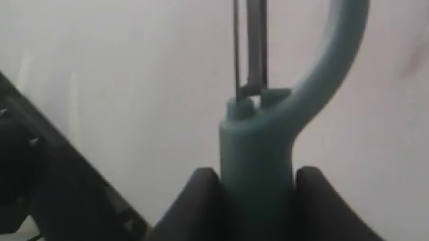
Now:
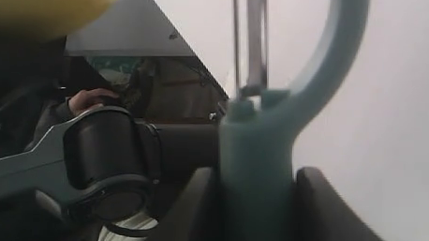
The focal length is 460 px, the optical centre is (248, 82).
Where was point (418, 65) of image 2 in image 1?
[173, 38]
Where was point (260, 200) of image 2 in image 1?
moved
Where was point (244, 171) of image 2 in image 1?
moved
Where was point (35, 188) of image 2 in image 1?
out of view
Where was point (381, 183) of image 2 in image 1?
[155, 139]
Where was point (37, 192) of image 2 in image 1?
out of view
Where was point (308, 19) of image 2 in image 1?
[89, 4]
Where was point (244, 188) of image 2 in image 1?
moved
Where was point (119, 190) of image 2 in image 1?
out of view
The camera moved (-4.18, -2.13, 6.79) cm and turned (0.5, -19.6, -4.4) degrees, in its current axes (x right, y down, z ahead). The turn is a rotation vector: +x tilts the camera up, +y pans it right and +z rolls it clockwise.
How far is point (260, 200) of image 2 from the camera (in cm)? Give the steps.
Match in image 1: it moved, so can't triangulate
Depth ~ 9.9 cm
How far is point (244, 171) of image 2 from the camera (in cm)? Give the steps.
Match in image 1: it moved, so can't triangulate
Depth ~ 10.0 cm
